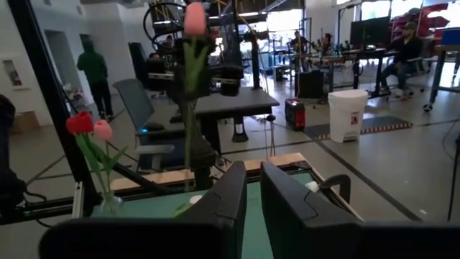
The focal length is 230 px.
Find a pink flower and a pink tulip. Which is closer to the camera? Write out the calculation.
Pink flower: pixel (195, 14), depth ~ 43.2 cm
Pink tulip: pixel (103, 129), depth ~ 49.4 cm
Compare the depths: 43.2 < 49.4
Closer: pink flower
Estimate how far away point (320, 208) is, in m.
0.063
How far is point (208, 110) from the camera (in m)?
1.242
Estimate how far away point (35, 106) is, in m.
4.518
